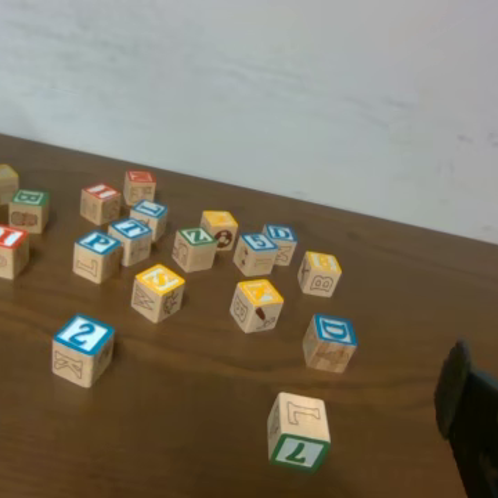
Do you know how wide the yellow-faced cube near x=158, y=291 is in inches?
about 1.7 inches
